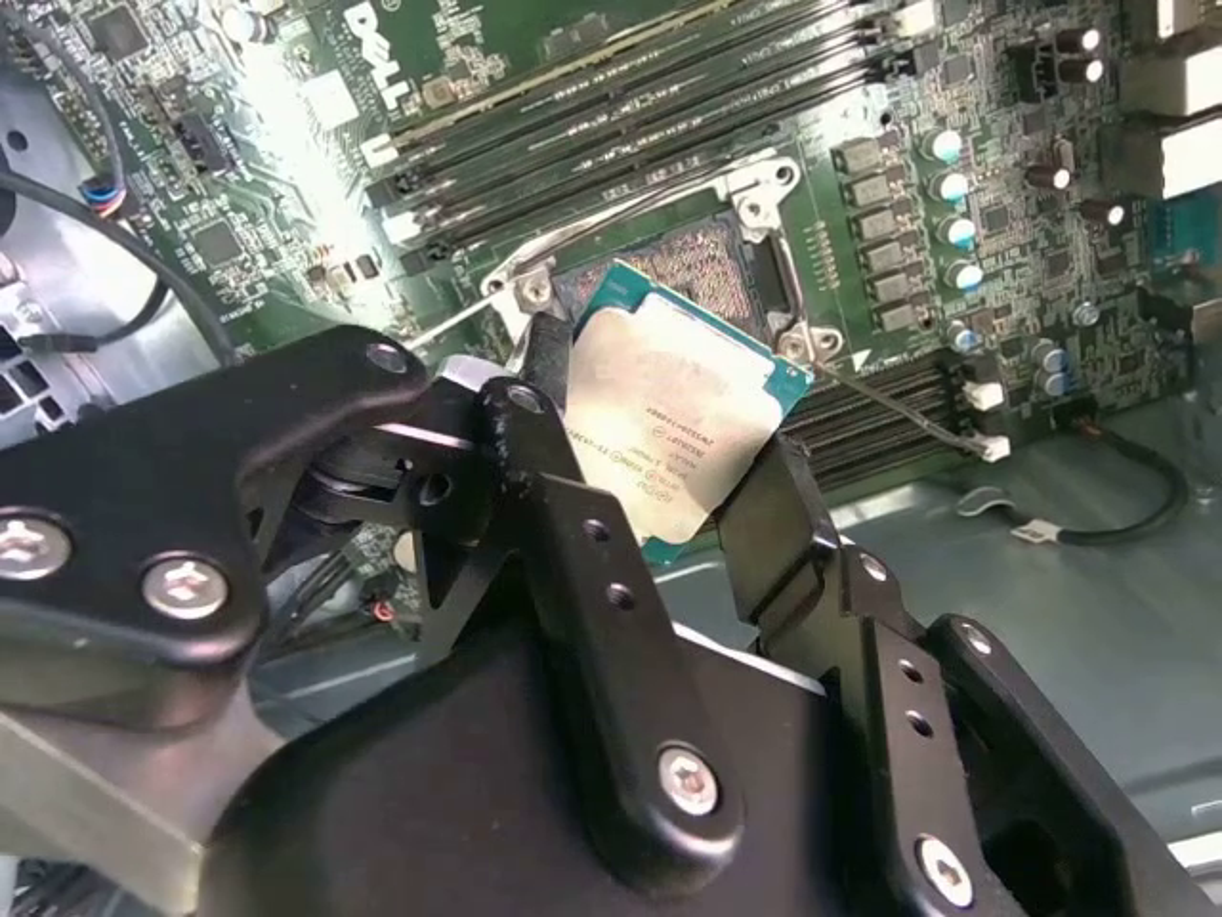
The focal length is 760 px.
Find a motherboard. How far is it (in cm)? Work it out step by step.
Pixel: (875, 176)
Opposite edges: (128, 221), (1198, 221)
Size in the image = 1198 - 128 = 1070 px
Physical size ≈ 32.7 cm
Depth = focal length * physical size / size in the image = 760 * 32.7 / 1070 = 23.2 cm
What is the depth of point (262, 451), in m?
0.078
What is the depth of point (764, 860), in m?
0.067
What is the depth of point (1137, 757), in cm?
16.0
